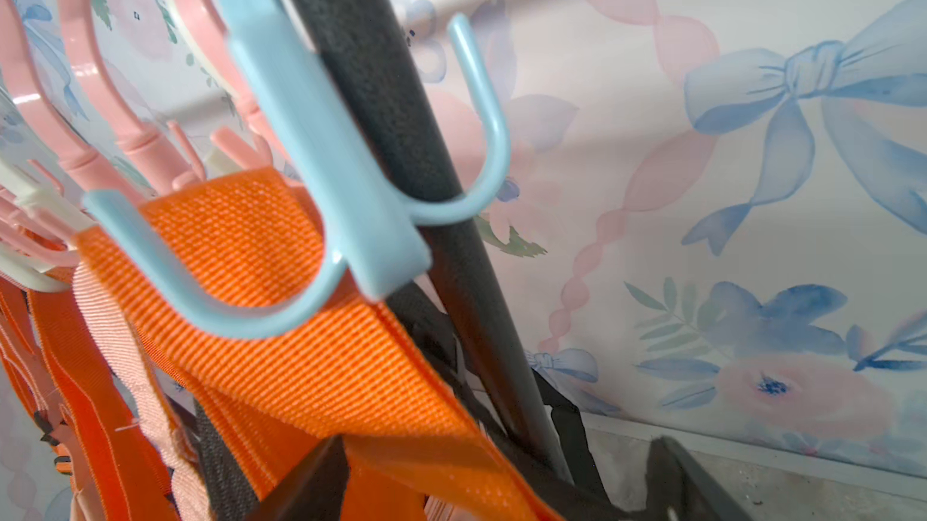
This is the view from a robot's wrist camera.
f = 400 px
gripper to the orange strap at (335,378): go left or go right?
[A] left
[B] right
[A]
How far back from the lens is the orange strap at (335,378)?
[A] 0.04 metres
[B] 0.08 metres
[B]
